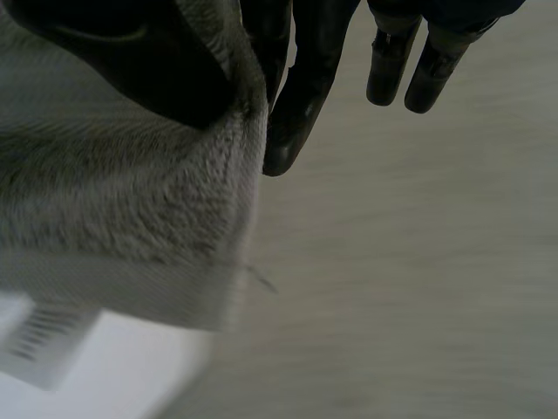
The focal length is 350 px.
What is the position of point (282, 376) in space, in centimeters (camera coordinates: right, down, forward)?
(1.2, 30.4, 61.2)

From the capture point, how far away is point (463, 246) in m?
0.52

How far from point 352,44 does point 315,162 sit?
0.645ft

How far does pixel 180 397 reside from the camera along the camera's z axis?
2.216ft

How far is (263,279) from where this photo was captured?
0.61 m

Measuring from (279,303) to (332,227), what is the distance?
0.544 ft

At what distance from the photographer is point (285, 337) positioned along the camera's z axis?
0.61m

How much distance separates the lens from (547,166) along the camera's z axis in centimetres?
47.8

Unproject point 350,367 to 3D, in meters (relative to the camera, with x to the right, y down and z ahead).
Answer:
(0.126, 0.271, 0.575)

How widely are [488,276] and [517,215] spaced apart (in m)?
0.10

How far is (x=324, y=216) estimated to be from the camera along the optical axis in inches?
22.68

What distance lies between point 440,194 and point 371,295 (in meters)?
0.19

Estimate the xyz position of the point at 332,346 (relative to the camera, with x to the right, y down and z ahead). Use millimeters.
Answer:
(96, 237, 583)

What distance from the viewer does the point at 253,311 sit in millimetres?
623

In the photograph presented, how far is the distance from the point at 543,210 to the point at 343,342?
359 millimetres

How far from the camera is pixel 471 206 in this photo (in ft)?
1.67

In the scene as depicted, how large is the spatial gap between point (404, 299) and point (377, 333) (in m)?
0.07

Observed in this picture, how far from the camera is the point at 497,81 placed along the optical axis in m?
0.49
